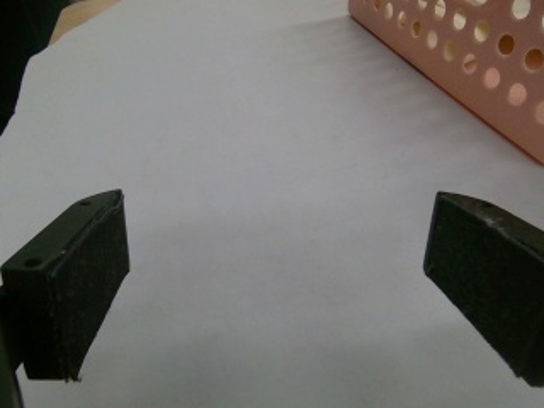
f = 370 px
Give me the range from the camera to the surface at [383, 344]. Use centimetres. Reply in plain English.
Looks like 12.0 centimetres.
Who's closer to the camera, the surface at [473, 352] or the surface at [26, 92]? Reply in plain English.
The surface at [473, 352] is in front.
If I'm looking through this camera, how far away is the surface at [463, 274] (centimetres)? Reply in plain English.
About 9.0 centimetres from the camera.
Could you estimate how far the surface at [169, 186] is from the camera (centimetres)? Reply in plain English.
Maybe 17.4 centimetres.
